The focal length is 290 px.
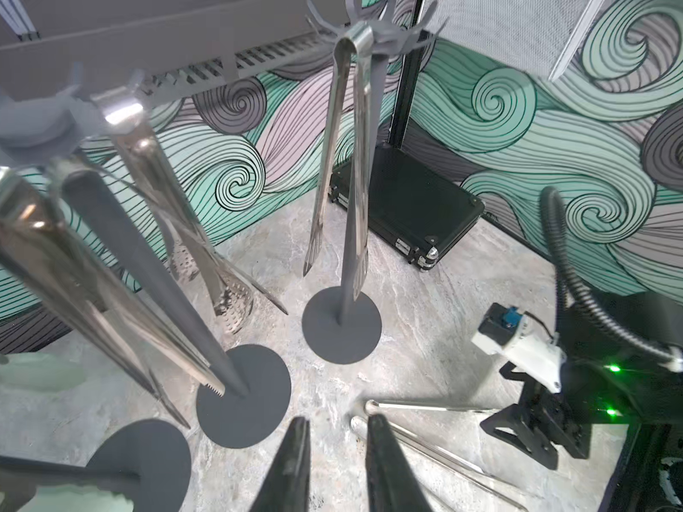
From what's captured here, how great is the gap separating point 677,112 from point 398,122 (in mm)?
531

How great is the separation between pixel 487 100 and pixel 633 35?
229 mm

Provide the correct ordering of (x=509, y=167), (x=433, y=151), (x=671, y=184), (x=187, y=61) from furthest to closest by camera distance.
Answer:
(x=433, y=151)
(x=509, y=167)
(x=671, y=184)
(x=187, y=61)

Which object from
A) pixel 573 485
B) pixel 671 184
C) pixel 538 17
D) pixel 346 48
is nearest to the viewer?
pixel 346 48

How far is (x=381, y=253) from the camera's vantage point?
2.004ft

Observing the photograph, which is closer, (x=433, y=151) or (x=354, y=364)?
(x=354, y=364)

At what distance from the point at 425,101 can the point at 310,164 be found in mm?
339

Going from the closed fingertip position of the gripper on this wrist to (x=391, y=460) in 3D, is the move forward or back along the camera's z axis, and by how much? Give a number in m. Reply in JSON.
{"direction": "back", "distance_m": 0.023}

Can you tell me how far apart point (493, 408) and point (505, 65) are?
0.602 m

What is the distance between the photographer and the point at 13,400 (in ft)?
1.349

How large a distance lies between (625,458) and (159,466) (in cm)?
65.3

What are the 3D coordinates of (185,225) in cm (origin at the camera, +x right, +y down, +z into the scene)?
(-9.3, -1.7, 17.0)

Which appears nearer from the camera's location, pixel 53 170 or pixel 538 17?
pixel 53 170

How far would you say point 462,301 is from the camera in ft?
1.816

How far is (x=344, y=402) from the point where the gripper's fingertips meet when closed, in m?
0.378

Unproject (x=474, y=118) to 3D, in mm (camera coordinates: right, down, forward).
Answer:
(309, -298, 676)

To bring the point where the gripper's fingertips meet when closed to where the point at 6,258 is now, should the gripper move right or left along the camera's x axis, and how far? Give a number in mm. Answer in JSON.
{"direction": "left", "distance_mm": 128}

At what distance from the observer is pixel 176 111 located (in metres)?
0.440

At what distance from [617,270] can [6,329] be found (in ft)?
3.644

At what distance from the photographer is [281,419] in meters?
0.418

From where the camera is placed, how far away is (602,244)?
0.604 meters

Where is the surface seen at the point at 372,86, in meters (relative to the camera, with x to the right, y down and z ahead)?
(0.021, -0.109, 0.199)

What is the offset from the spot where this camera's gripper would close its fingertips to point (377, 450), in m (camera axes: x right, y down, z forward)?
(0.011, -0.004, -0.019)

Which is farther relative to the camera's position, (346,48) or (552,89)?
(552,89)

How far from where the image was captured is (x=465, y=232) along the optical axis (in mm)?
631

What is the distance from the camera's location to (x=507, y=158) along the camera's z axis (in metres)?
0.663

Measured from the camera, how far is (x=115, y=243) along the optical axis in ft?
0.505
